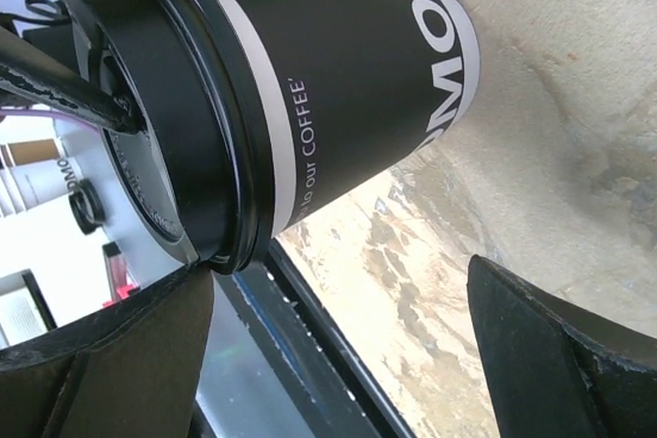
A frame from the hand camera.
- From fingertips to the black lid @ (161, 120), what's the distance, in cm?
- approximately 7.4cm
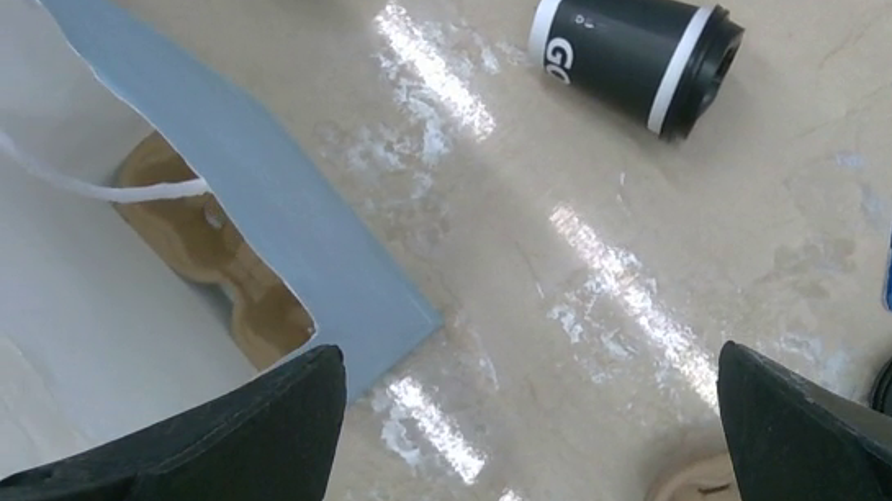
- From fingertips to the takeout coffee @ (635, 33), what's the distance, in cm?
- approximately 30.0cm
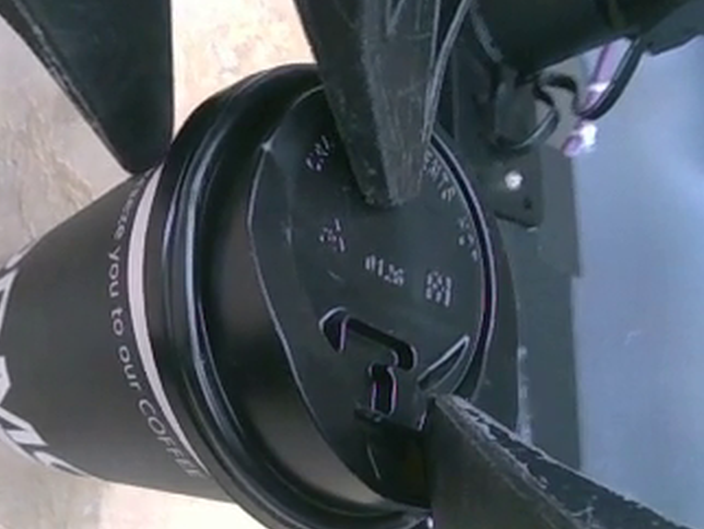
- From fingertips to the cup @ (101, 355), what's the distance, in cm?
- approximately 2.0cm
